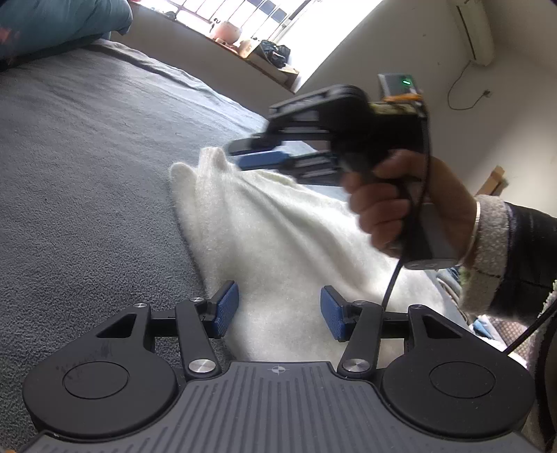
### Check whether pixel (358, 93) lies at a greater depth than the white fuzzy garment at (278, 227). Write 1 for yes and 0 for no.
0

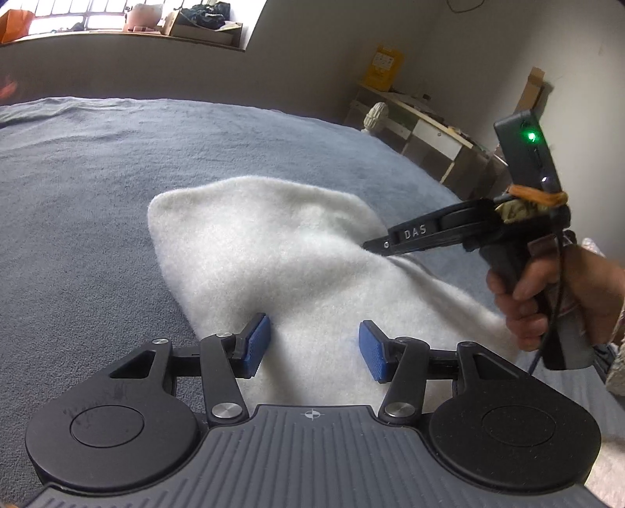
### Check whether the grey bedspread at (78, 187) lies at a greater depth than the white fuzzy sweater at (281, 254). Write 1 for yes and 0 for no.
1

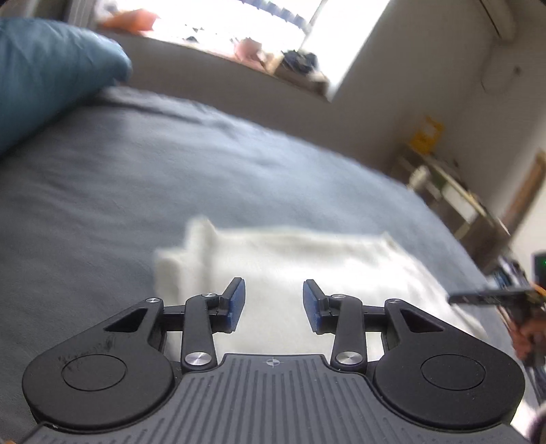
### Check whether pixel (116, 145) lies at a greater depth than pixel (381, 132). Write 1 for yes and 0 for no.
0

